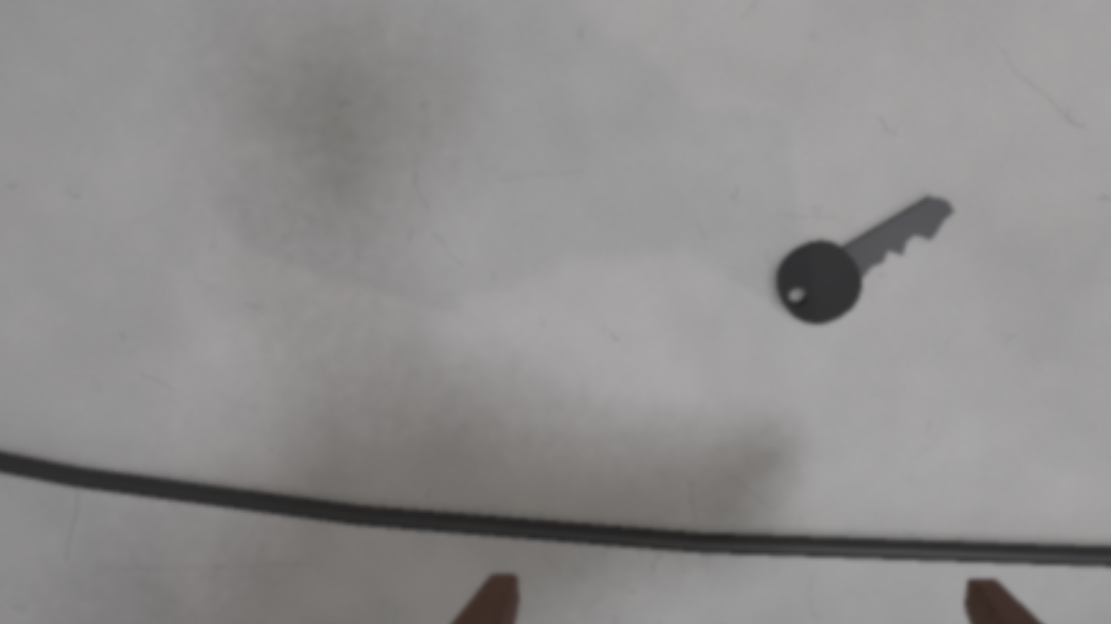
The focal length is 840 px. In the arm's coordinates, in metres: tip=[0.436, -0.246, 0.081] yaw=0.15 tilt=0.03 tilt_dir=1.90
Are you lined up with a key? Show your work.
Key: at (851, 262)
Spot straight below the gripper: (723, 399)
Offset right in the image ≈ 0.029 m
Offset up in the image ≈ 0.036 m
Image right, in the arm's axes = (cos(yaw), sin(yaw)) = (cos(0.15), sin(0.15)) = (0.989, 0.149)
Image up, in the arm's axes = (-sin(yaw), cos(yaw)) = (-0.149, 0.989)
Move = offset right * image right + offset up * image up = 0.029 * (0.989, 0.149) + 0.036 * (-0.149, 0.989) = (0.023, 0.040) m
New position = tip + move = (0.436, -0.246) + (0.023, 0.040) = (0.459, -0.206) m
Distance to move = sqrt(0.023^2 + 0.040^2) = 0.046 m
Lined up (within 0.02 m)? 0.046 >= 0.02, so no
